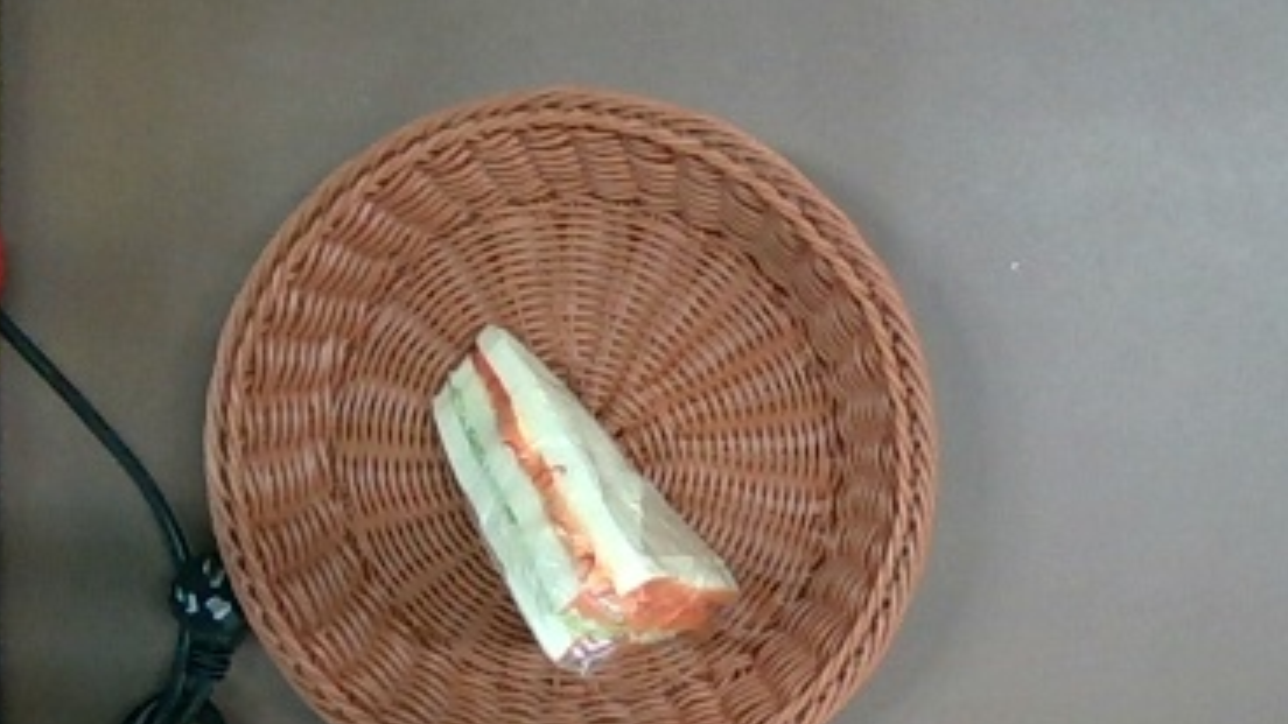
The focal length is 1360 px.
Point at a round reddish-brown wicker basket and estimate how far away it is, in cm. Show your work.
Pixel: (337, 362)
Endpoints: (204, 454), (936, 454)
Apparent size = 936 − 204 = 732 px
True size ≈ 29.2 cm
Depth = focal length × true size / apparent size = 1360 × 29.2 / 732 = 54.3 cm
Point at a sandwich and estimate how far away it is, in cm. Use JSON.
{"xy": [568, 501], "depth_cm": 49.8}
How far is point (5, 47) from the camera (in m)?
0.568
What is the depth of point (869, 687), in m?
0.613
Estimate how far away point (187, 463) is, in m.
0.596
